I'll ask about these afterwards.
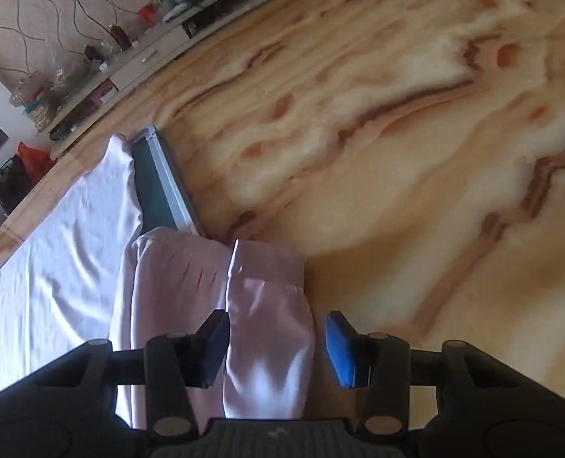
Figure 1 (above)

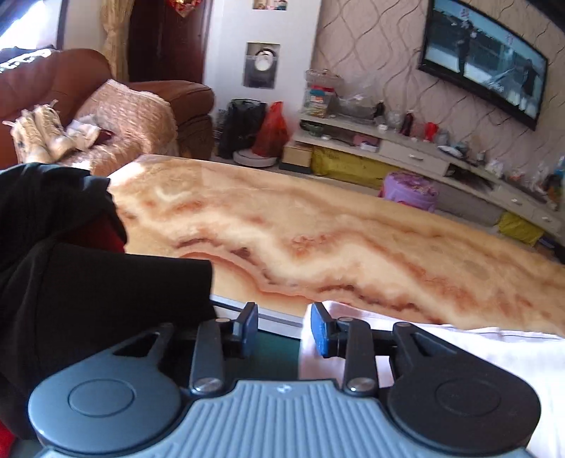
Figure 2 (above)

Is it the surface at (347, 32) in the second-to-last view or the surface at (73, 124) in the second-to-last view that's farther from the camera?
The surface at (73, 124) in the second-to-last view.
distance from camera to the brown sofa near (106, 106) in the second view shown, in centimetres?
About 76.7 cm.
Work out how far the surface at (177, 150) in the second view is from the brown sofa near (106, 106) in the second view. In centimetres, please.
About 38.6 cm.
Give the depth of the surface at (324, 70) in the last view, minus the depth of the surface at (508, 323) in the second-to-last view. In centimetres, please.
130.4 cm.
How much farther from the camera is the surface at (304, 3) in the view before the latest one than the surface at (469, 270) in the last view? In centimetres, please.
30.9 cm.
